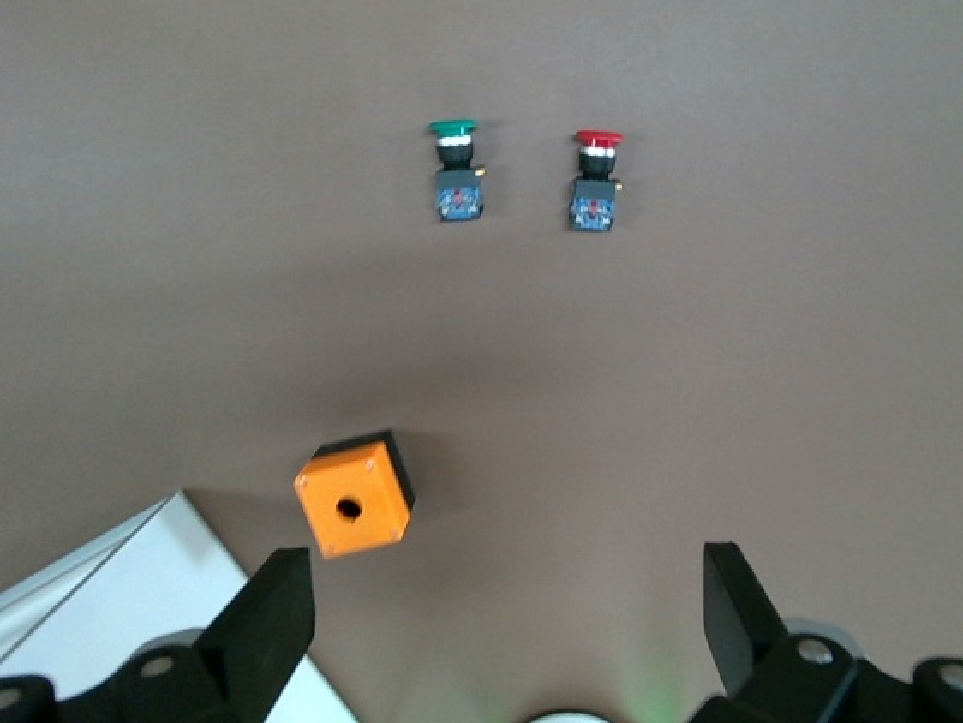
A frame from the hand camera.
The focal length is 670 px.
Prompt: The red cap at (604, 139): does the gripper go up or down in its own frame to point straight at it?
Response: Up

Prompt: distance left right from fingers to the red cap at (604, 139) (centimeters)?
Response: 5.5 centimeters right

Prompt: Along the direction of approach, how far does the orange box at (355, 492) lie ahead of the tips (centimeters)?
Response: Around 37.9 centimeters

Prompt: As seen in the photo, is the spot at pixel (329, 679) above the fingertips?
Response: No

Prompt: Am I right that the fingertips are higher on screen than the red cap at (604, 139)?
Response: No

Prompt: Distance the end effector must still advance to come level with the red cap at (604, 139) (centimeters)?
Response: Around 37.8 centimeters

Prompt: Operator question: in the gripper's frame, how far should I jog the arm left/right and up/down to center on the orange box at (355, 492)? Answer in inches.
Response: 5.9 inches left / 5.3 inches down

